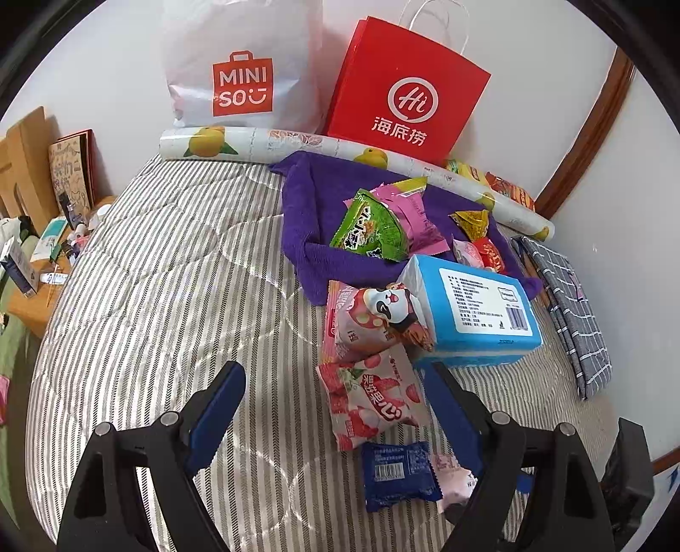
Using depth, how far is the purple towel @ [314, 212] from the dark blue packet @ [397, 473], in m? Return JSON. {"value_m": 0.253}
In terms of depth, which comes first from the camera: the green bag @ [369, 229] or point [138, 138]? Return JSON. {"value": "green bag @ [369, 229]"}
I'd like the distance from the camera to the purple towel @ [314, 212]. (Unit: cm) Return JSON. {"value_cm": 26.8}
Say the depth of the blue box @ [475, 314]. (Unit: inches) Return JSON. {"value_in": 7.8}
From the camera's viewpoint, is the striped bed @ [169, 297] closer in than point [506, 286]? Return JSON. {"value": true}
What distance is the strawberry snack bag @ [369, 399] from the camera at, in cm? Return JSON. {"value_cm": 17.0}
